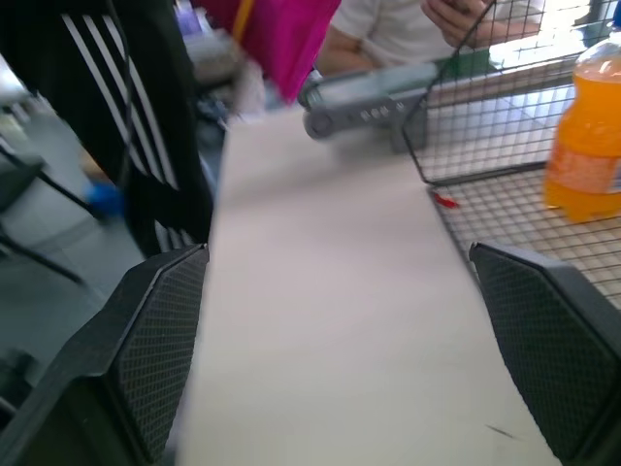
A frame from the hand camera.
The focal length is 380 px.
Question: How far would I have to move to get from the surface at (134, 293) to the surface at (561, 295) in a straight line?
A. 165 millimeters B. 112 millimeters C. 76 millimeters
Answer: C

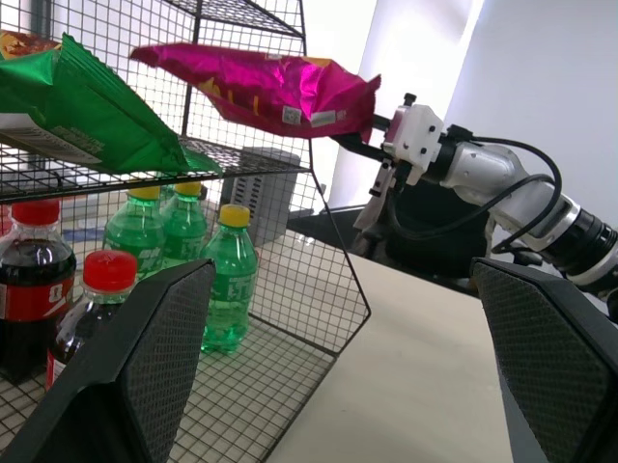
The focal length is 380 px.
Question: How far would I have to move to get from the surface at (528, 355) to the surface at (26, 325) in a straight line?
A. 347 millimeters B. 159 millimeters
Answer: A

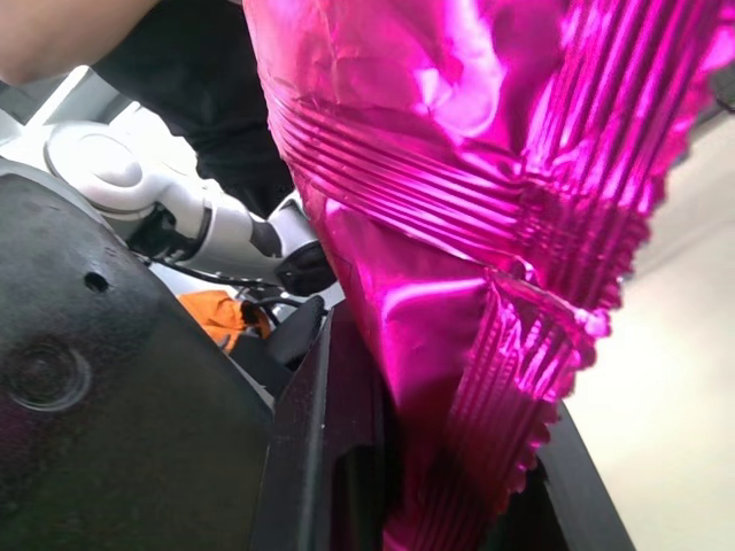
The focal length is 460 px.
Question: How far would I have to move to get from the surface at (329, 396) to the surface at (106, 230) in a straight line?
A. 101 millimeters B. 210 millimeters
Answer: B

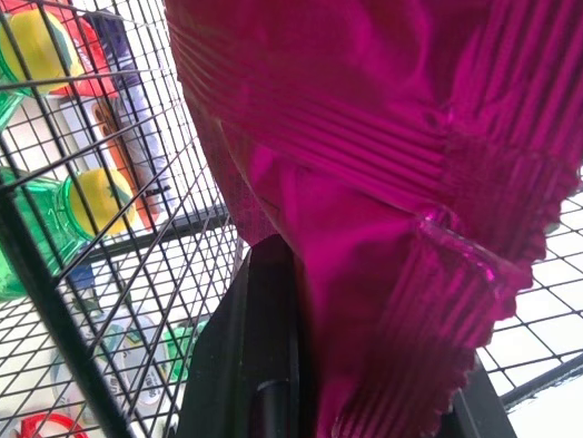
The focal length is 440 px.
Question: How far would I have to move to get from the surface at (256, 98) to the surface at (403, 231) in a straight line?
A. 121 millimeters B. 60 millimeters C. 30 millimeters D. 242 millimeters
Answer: C

